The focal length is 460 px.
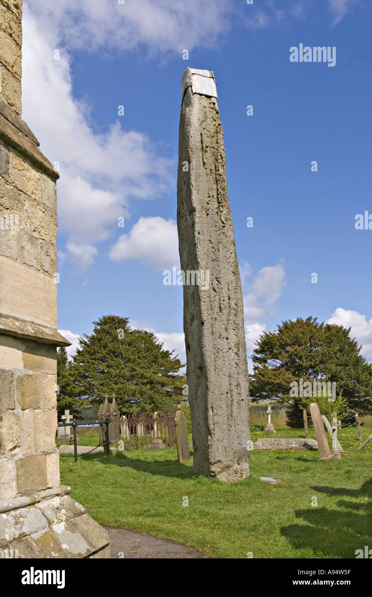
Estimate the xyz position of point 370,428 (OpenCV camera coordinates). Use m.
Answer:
(9.88, 6.94, 24.70)

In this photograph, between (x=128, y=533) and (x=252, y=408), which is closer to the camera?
(x=128, y=533)

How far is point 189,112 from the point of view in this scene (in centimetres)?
1015

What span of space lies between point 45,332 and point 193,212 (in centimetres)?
659

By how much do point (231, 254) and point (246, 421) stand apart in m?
3.43

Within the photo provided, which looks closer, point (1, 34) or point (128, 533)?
point (1, 34)

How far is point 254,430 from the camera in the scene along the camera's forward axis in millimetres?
23391

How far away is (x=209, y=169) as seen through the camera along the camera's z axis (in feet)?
32.5

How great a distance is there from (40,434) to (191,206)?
23.1 feet

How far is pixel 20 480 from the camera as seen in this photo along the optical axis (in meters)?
2.98

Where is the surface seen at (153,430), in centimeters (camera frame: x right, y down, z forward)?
(-127, 512, 1786)

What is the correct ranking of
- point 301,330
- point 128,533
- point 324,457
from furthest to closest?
point 301,330
point 324,457
point 128,533

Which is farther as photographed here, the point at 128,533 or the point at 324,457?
the point at 324,457

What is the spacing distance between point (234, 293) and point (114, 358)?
30072 mm

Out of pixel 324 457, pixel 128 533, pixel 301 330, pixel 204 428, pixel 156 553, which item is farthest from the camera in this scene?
pixel 301 330

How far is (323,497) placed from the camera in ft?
24.6

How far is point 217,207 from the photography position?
9.71 meters

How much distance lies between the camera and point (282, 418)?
31062 mm

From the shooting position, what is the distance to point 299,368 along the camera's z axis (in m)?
34.0

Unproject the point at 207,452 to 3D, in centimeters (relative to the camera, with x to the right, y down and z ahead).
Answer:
(42, 299, 896)

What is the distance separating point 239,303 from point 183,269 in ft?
4.52

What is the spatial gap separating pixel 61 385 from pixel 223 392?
30.5 metres

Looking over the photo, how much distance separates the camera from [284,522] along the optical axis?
5.86 m
